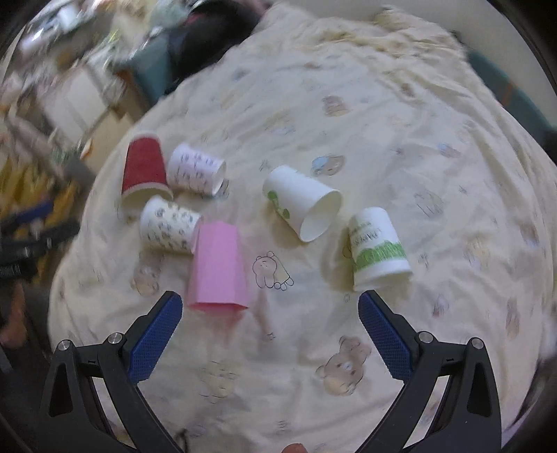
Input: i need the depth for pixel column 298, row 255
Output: ~0.262 meters
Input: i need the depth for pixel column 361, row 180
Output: ~0.284 meters
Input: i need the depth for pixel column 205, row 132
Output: ~0.377 meters
